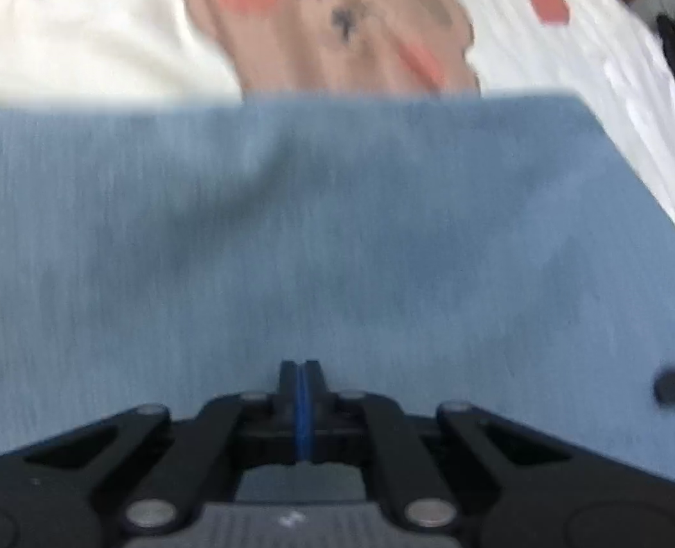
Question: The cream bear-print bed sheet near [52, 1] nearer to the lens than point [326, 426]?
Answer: no

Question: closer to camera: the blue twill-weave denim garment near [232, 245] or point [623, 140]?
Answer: the blue twill-weave denim garment near [232, 245]

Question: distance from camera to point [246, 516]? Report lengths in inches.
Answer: 2.4 inches

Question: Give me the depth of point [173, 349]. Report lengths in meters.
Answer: 0.135 meters

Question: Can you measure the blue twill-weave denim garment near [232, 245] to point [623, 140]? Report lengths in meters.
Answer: 0.335 meters

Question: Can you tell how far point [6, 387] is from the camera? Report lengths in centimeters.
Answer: 10.9 centimeters

